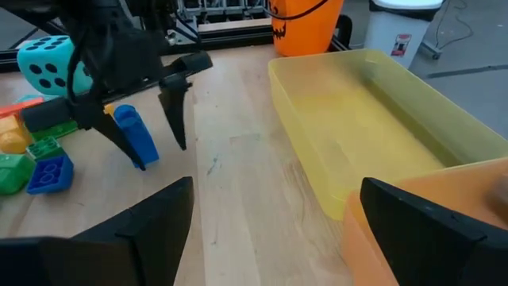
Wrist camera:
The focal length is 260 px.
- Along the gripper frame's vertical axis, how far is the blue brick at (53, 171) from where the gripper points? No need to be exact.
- Down 7 centimeters
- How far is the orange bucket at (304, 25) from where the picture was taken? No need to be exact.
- 46 centimeters
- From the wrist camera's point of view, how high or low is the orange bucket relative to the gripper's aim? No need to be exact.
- Up 9 centimeters
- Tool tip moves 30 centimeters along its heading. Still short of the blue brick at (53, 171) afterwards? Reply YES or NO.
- NO
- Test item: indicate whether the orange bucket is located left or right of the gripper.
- Right
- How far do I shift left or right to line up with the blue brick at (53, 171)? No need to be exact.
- Left 24 centimeters
